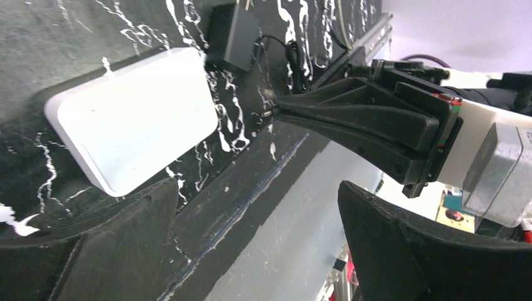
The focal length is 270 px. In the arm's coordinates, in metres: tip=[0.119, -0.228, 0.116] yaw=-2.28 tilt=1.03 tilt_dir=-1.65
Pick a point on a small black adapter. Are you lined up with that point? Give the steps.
Small black adapter: pixel (233, 36)
Where the gripper would land, going straight down: (164, 153)
Offset right in the picture ≈ 0.076 m
Offset up in the picture ≈ 0.082 m
Picture right, in the arm's axes = (cos(yaw), sin(yaw)) = (cos(-2.28), sin(-2.28)) = (-0.651, -0.759)
Picture up, in the arm's axes = (-sin(yaw), cos(yaw)) = (0.759, -0.651)
Move = offset right × picture right + offset up × picture up = 0.076 × (-0.651, -0.759) + 0.082 × (0.759, -0.651) = (0.013, -0.111) m
New position = tip + move = (0.119, -0.228) + (0.013, -0.111) = (0.132, -0.339) m
Length of the move = √(0.013² + (-0.111)²) = 0.112 m
Lined up (within 0.02 m)? 0.112 ≥ 0.02, so no
